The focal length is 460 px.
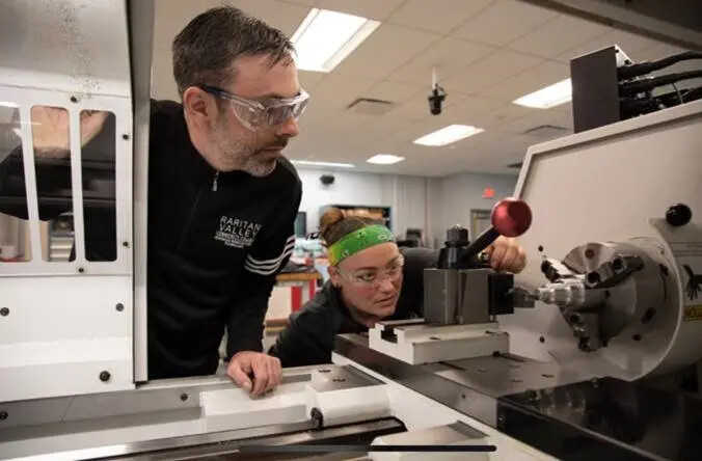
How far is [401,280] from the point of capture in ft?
5.24

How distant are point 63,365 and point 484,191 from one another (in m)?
8.30

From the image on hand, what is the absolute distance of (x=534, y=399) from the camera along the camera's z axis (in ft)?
1.80

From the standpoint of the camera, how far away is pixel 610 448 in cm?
43

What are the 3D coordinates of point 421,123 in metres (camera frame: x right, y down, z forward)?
(0.78, -1.19, 5.08)

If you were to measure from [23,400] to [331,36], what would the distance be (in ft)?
9.59

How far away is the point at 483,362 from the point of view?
2.33 feet

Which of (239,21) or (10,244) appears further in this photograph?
(239,21)

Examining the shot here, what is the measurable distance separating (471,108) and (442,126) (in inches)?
27.2

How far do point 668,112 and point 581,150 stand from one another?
0.55 ft

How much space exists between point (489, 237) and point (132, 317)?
64 centimetres

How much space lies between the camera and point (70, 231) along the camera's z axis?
80 centimetres

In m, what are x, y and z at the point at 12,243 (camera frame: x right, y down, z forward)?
(-0.56, 0.02, 0.76)

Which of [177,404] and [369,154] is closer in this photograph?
[177,404]

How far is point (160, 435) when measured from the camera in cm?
80

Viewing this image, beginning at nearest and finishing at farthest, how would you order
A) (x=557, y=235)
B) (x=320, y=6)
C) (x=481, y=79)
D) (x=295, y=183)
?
(x=557, y=235) < (x=295, y=183) < (x=320, y=6) < (x=481, y=79)

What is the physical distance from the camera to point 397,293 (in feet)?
5.13

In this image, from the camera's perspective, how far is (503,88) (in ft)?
13.2

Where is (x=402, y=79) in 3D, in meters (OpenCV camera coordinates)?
(0.42, -1.25, 3.78)

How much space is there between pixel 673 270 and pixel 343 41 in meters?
2.92

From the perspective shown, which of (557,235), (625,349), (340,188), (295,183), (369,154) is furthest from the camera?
(340,188)

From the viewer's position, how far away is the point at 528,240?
96cm

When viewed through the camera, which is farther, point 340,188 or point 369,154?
point 340,188
